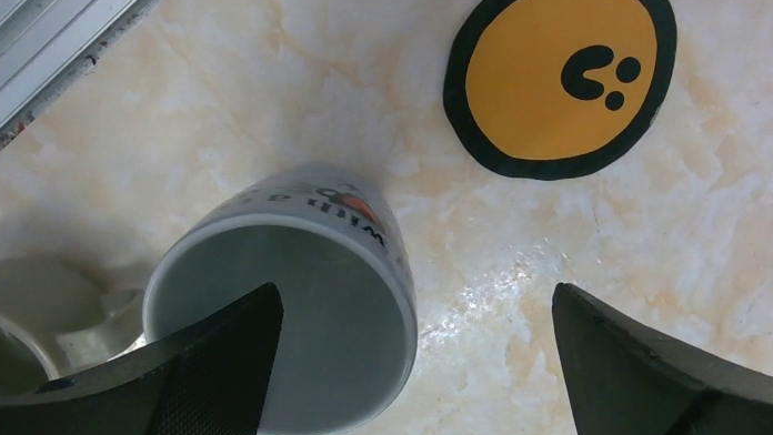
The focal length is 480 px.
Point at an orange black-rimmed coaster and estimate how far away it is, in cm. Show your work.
Position in the image: (563, 48)
Opposite edges: (447, 73), (671, 73)
Apparent size = 671 - 447 = 224 px
Real size: about 8.9 cm
Depth = focal length * real size / apparent size = 480 * 8.9 / 224 = 19.1 cm
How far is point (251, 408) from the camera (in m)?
0.120
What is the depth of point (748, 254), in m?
0.218
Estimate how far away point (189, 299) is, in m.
0.127
